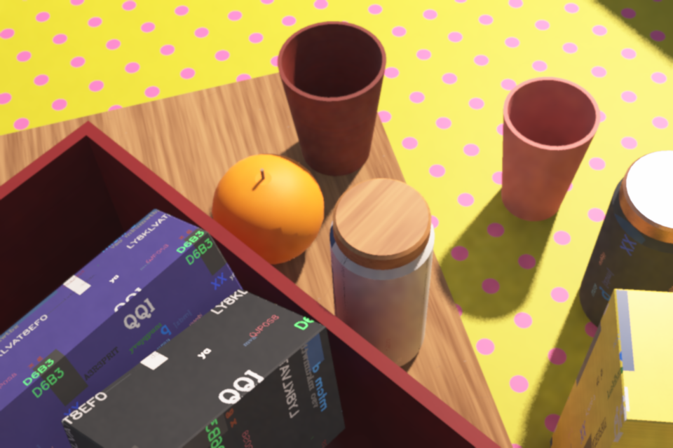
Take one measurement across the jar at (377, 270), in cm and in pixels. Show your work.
Physical size ≈ 6.0 cm
Endpoints: (331, 266), (430, 276)
Size in the image = √((430 − 331)² + (276 − 266)²) = 100 px
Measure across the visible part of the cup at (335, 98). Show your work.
Physical size ≈ 7.2 cm
Endpoints: (284, 89), (378, 106)
Size in the image = √((378 − 284)² + (106 − 89)²) = 96 px
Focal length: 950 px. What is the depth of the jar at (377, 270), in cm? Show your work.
Depth = focal length × physical size / size in the image = 950 × 6.0 / 100 = 57.0 cm
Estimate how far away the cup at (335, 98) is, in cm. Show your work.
Depth = focal length × physical size / size in the image = 950 × 7.2 / 96 = 71.2 cm
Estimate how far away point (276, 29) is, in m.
0.857
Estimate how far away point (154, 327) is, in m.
0.509
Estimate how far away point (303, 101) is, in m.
0.679
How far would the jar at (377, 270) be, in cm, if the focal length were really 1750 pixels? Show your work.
Depth = focal length × physical size / size in the image = 1750 × 6.0 / 100 = 105.0 cm
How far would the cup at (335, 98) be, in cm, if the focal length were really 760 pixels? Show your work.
Depth = focal length × physical size / size in the image = 760 × 7.2 / 96 = 57.0 cm
